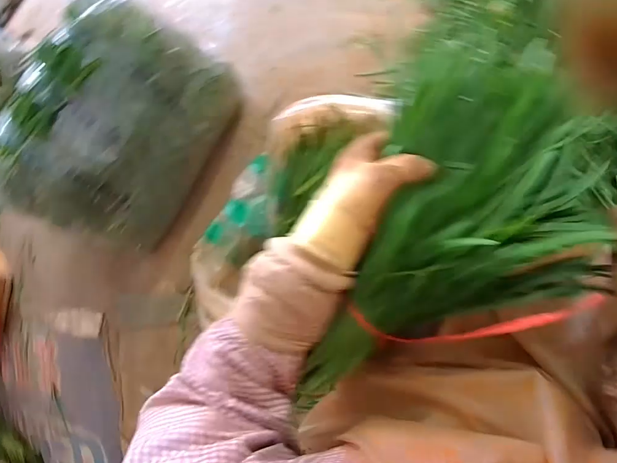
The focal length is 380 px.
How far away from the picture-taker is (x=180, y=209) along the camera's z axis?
37.71 inches

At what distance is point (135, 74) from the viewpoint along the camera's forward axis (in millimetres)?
674

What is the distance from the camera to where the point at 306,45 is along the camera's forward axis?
102.9cm

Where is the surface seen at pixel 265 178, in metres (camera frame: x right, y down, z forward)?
(-0.100, -0.122, 0.864)

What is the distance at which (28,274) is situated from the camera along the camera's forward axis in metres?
1.320

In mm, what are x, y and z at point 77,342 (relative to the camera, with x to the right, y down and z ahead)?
(-814, 409, 1109)

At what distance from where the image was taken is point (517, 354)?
327 millimetres

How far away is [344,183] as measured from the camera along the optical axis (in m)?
0.305

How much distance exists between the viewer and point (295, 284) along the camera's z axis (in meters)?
0.294

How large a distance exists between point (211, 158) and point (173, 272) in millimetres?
328

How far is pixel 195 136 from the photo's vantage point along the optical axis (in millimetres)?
855

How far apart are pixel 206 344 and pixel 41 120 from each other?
592 millimetres

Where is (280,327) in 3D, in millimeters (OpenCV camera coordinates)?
(-23, 80, 305)

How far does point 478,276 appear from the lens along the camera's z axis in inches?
11.11

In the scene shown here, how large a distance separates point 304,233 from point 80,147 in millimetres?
596
